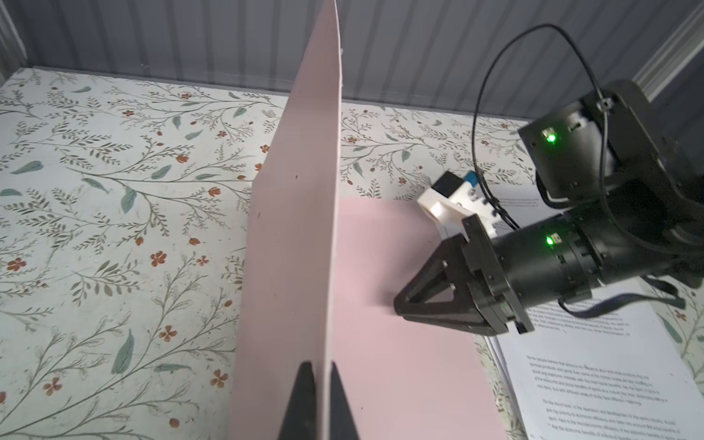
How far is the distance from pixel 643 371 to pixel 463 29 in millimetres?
520

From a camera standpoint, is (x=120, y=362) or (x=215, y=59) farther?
(x=215, y=59)

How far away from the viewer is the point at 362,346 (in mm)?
321

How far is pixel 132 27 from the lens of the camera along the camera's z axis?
1.533 feet

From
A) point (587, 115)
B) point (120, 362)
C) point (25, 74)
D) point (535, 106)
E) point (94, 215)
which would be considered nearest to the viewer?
point (587, 115)

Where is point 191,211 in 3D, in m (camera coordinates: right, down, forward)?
(-0.194, -0.010, 0.361)

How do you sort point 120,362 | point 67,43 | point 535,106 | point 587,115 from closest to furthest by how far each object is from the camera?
point 587,115
point 120,362
point 67,43
point 535,106

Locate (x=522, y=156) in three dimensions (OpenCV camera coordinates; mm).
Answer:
(305, -111, 614)

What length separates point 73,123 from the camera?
1.290 ft

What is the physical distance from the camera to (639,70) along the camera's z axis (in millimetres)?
714

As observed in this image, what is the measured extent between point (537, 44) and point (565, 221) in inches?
20.39

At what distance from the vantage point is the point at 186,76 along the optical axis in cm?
54.3

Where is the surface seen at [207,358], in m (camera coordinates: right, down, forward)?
(-0.130, 0.115, 0.275)

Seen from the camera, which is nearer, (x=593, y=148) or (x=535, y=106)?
(x=593, y=148)

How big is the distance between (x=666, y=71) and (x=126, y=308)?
3.269 feet

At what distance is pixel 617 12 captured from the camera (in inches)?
24.03

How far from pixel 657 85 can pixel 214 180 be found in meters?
0.888

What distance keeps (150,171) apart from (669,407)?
626 mm

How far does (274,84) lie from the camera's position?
58.8cm

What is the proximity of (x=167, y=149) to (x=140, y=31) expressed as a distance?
235 millimetres

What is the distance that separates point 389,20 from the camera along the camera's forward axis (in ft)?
1.775

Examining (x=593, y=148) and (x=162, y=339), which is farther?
(x=162, y=339)

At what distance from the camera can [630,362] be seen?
0.395 m
